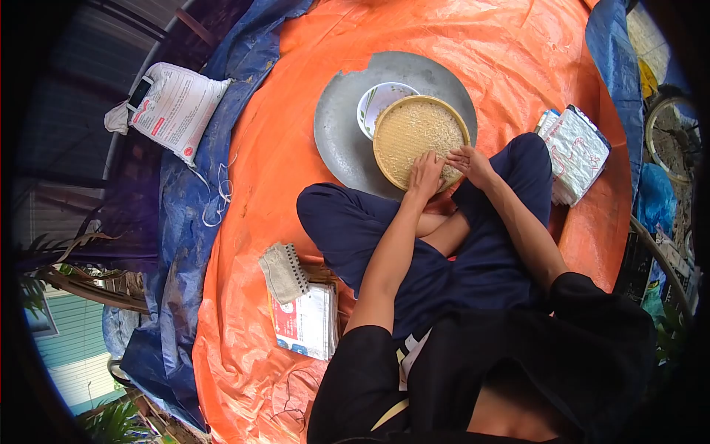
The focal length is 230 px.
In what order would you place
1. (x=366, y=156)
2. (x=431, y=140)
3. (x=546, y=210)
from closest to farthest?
(x=546, y=210) → (x=431, y=140) → (x=366, y=156)

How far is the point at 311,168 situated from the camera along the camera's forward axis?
699mm

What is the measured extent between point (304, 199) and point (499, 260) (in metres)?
0.453

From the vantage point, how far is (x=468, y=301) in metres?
0.347

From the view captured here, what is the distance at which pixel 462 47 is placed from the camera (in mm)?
587

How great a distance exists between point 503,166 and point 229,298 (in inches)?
39.78

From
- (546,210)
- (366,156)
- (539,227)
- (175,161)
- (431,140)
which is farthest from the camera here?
(175,161)

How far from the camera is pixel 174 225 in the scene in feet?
2.622

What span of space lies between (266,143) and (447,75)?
65.9 cm

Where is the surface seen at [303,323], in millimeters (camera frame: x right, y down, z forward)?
(-186, 341, 636)

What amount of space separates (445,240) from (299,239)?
0.430 metres

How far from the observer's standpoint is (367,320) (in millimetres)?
298

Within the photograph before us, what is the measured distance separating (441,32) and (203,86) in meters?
0.970

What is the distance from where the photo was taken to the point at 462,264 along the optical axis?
0.431 meters

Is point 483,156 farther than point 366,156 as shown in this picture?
No

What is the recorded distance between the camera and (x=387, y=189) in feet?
2.211

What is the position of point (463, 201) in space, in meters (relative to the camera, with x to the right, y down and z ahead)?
(0.261, -0.033, 0.551)

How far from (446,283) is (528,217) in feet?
0.696

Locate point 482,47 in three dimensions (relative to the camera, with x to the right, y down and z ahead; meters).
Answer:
(0.434, -0.606, 0.573)

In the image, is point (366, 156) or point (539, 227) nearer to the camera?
point (539, 227)

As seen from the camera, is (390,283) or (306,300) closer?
(390,283)

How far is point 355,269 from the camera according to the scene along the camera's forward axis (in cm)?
47.1

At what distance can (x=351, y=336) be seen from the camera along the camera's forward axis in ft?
0.886
